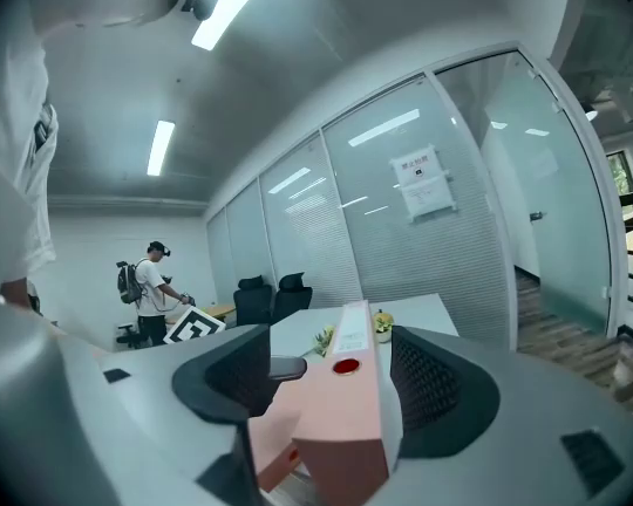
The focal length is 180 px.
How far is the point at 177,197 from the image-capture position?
10.669 feet

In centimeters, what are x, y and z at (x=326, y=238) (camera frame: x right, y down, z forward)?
(9.3, -13.7, 165.0)

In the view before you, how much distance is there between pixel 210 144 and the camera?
8.413 feet

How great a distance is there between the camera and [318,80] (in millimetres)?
1499

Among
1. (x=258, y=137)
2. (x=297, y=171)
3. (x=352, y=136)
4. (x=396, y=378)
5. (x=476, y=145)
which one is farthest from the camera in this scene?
(x=258, y=137)

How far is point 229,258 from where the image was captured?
116.68 inches

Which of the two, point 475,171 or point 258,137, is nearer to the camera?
point 475,171

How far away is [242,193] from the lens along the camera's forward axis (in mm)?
2551

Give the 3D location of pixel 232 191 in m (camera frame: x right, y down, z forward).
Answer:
(-1.422, -1.019, 2.734)

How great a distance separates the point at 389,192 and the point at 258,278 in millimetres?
1835

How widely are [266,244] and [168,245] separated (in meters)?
2.52

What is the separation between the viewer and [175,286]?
2989mm

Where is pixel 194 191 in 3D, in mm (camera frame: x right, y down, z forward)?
(-2813, -1359, 3466)

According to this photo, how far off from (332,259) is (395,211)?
70.3cm

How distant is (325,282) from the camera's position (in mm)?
1708

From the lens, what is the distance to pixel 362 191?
4.536ft

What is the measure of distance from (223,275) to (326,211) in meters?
2.59

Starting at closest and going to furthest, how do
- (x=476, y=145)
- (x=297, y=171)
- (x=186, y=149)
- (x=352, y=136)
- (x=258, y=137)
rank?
(x=476, y=145) < (x=352, y=136) < (x=297, y=171) < (x=258, y=137) < (x=186, y=149)

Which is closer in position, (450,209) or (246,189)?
(450,209)

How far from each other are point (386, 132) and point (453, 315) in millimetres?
1504

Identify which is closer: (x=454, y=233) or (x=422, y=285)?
(x=454, y=233)

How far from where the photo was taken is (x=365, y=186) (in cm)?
136.6

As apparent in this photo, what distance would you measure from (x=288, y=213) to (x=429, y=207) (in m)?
1.40
